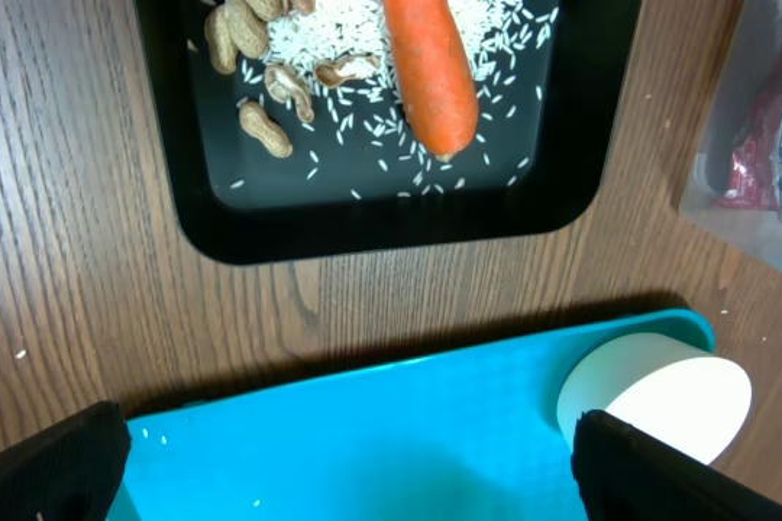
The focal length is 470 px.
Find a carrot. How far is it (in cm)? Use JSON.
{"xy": [432, 64], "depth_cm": 18.7}
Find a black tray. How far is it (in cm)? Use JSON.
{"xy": [297, 219], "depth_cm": 22.9}
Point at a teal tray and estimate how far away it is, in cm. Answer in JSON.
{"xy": [419, 439], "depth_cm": 32.3}
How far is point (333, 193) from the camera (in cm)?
23.2
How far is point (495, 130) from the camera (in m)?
0.232
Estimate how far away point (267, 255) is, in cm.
20.3
